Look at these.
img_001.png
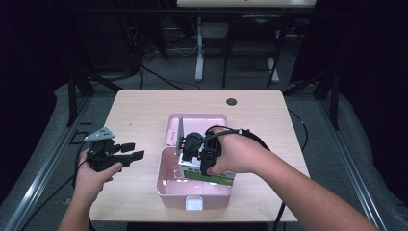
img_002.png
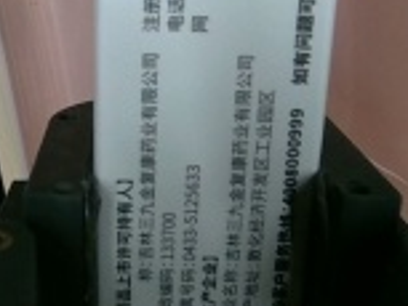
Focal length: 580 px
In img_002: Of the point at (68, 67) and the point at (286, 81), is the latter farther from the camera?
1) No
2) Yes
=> 1)
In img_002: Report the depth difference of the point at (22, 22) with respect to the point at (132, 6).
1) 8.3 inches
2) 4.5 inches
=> 1)
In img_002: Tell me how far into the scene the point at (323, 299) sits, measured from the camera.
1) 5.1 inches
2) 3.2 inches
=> 2)
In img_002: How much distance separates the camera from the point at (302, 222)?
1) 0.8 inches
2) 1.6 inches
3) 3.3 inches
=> 3)
